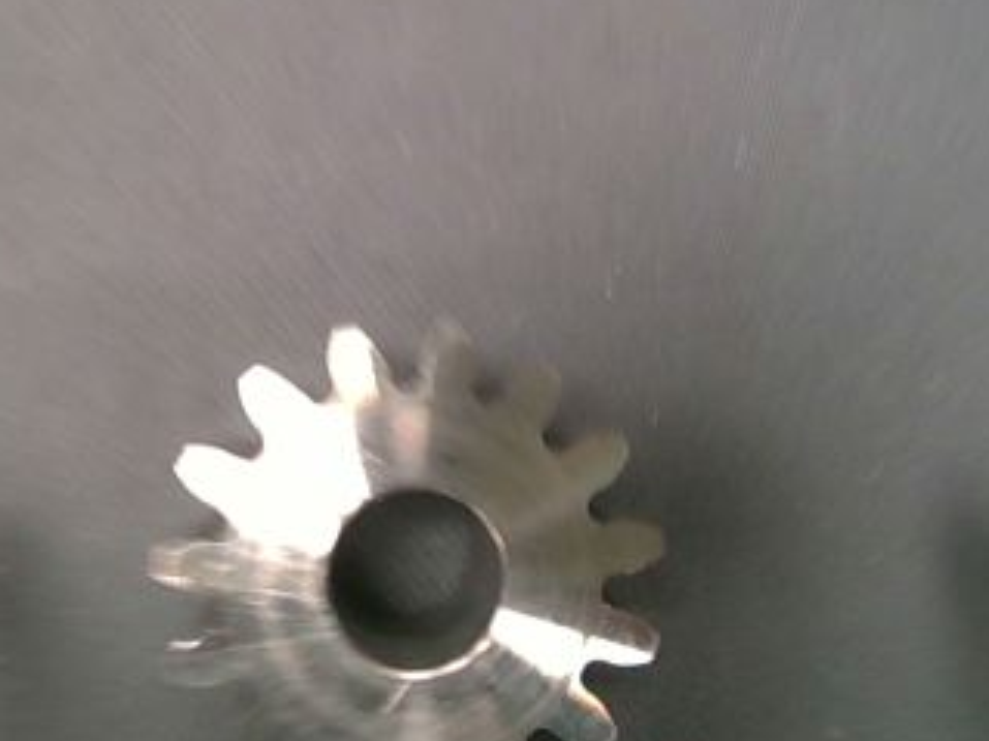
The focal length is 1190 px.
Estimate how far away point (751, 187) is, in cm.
12.6
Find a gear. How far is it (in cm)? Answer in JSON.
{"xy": [407, 568], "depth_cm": 11.2}
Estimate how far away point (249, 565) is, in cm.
10.1
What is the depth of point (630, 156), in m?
0.126
